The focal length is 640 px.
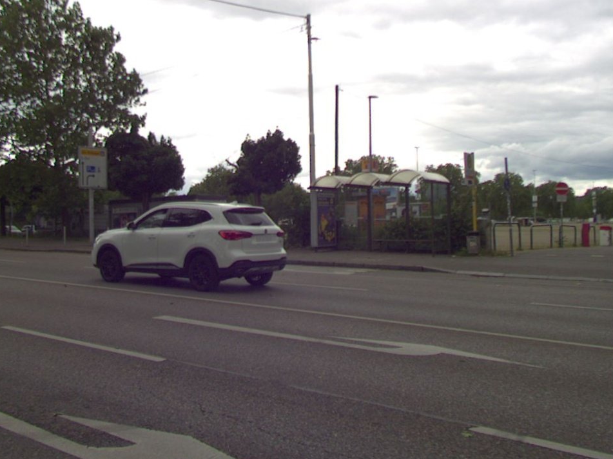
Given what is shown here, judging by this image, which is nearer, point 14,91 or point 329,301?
point 329,301

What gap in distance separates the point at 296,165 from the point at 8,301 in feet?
59.6

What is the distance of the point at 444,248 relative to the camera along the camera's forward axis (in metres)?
22.4

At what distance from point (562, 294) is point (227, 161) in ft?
55.6

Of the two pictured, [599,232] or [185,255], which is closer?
[185,255]

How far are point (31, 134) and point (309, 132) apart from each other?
47.6 feet

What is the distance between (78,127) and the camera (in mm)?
33118

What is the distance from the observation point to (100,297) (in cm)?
1059

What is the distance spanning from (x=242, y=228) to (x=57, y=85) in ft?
81.4

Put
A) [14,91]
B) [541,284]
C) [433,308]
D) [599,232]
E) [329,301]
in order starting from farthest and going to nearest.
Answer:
[599,232]
[14,91]
[541,284]
[329,301]
[433,308]

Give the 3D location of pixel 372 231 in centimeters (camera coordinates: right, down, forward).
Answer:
(243, 5, 2453)

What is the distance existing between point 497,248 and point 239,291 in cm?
1516

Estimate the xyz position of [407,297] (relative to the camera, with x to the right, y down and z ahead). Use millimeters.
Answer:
(1689, 1121, 11265)

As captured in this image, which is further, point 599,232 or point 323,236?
point 599,232

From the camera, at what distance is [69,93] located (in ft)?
107

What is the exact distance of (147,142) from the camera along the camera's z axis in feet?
102

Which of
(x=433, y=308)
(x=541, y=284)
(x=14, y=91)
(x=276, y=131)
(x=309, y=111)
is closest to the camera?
(x=433, y=308)

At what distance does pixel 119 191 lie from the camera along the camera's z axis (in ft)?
98.4

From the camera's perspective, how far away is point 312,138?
82.0 feet

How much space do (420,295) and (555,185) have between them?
2213cm

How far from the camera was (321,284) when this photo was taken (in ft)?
44.1

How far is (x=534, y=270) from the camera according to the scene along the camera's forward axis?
1717cm

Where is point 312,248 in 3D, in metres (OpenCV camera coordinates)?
(0.08, 0.33, 11.44)
